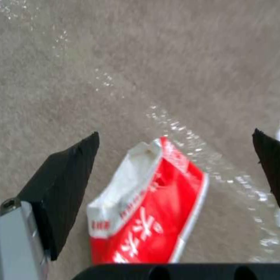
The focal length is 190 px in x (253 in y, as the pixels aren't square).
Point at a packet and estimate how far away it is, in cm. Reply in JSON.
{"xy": [150, 210], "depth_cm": 19.3}
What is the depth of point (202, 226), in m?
0.231
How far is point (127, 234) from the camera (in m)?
0.178
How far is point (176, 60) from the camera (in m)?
0.315
